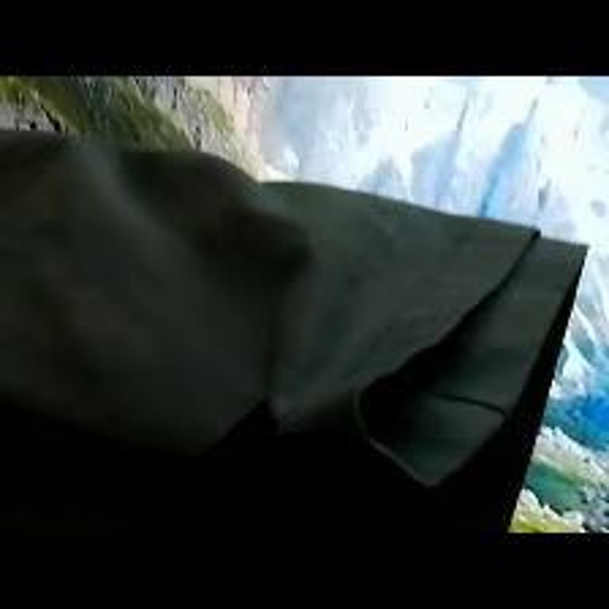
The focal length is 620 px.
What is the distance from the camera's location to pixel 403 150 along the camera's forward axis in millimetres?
269

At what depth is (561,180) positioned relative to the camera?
0.809 feet

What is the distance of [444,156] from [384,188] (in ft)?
0.091

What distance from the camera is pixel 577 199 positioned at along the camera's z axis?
0.803 ft

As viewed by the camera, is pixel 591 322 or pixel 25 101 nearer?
pixel 591 322

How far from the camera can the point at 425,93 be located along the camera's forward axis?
265 mm

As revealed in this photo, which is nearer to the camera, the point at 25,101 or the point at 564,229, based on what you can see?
the point at 564,229

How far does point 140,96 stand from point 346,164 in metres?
0.114

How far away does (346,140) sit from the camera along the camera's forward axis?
279 millimetres

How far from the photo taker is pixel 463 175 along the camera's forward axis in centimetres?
26.1

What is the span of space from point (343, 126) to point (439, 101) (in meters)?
0.041

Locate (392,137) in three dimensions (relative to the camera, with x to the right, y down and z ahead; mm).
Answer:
(55, -87, 271)

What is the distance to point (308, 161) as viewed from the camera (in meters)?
0.285

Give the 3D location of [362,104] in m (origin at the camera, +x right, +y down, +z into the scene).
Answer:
(0.043, -0.103, 0.276)

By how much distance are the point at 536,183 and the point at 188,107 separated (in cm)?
16.4

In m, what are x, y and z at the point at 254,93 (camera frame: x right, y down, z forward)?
(-0.006, -0.116, 0.295)

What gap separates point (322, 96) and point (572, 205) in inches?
4.60

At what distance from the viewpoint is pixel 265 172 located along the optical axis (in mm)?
292

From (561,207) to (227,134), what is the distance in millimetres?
152

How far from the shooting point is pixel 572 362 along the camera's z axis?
25.0cm
